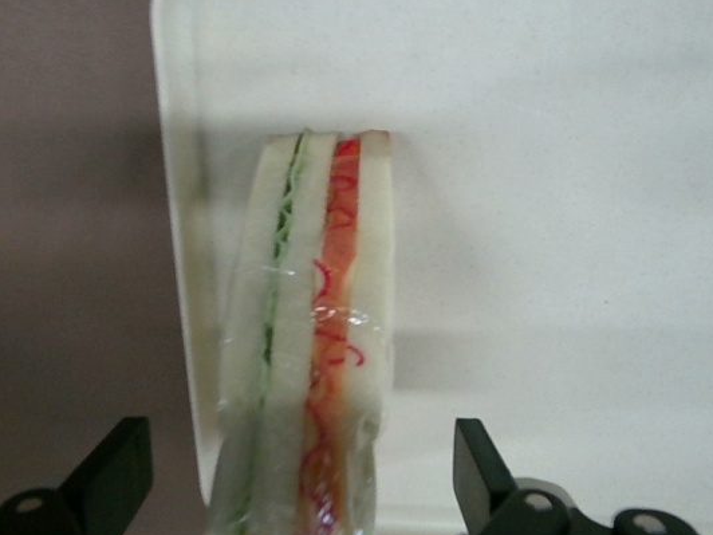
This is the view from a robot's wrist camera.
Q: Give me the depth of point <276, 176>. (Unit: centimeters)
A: Around 18.7 cm.
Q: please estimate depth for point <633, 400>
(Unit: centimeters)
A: The camera is 23.1 cm from point <633, 400>.
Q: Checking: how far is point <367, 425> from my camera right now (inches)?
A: It's about 5.9 in away.
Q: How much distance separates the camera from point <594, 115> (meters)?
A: Estimated at 0.193 m.
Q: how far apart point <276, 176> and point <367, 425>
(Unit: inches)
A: approx 3.6 in
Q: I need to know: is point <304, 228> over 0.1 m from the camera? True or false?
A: True
